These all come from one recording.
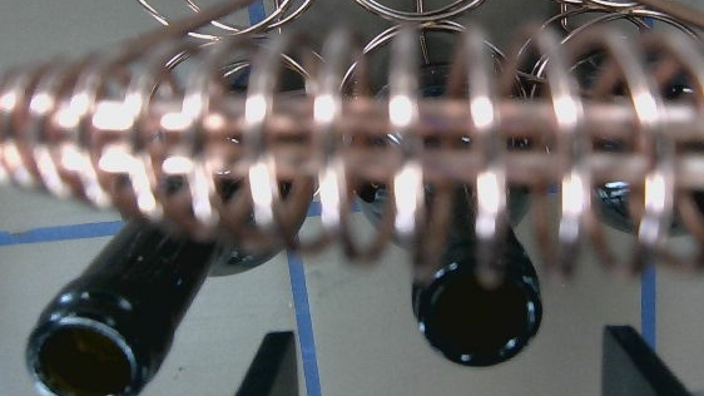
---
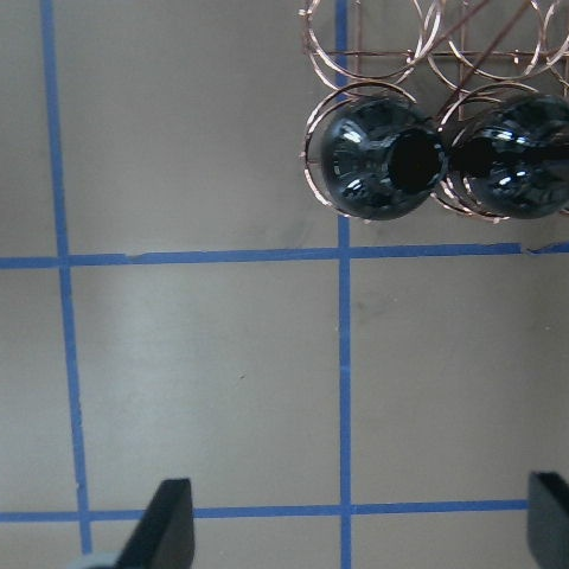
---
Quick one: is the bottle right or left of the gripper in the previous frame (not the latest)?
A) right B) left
B

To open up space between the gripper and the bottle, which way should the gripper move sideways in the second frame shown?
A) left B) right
A

